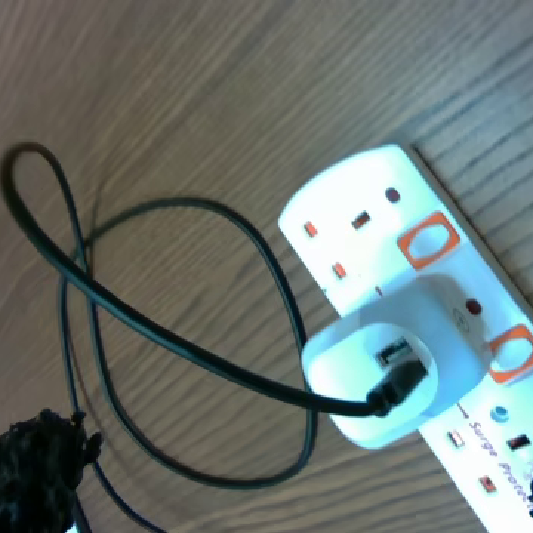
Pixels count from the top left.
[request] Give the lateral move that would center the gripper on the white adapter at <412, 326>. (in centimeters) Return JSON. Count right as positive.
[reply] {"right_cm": 3}
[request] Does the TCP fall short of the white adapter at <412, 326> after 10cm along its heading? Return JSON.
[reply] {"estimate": false}
